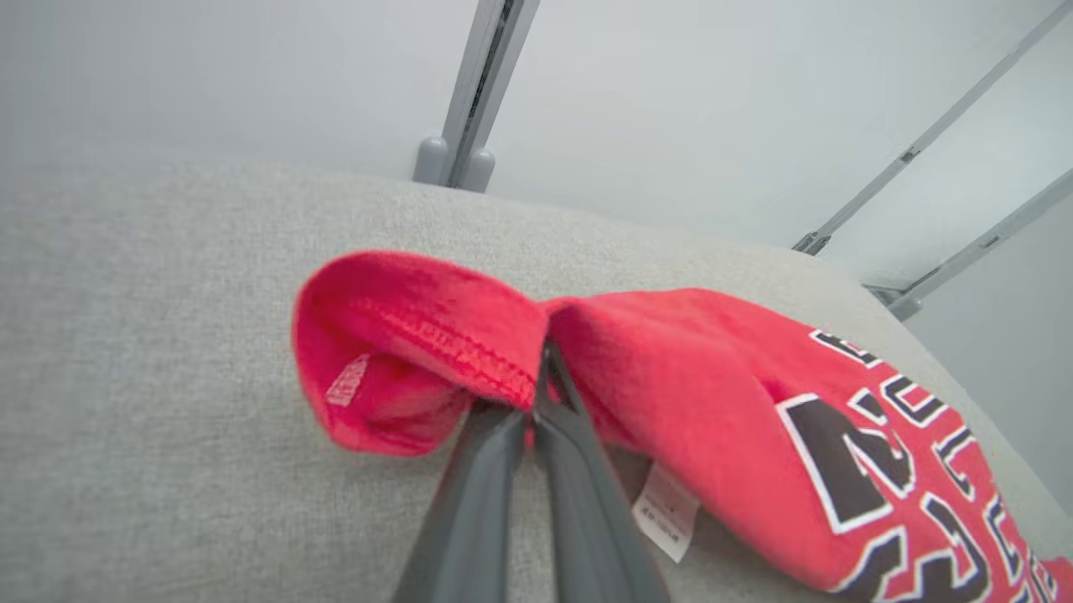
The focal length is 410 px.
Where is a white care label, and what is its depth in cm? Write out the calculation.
Pixel: (665, 507)
Endpoints: (642, 490), (692, 536)
Apparent size = √((692 − 642)² + (536 − 490)²) = 68 px
Physical size ≈ 2.6 cm
Distance = focal length × physical size / apparent size = 410 × 2.6 / 68 = 15.7 cm
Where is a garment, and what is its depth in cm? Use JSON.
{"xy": [828, 459], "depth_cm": 13.6}
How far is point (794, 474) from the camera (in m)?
0.13
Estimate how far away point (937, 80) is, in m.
0.77
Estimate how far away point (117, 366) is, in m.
0.13
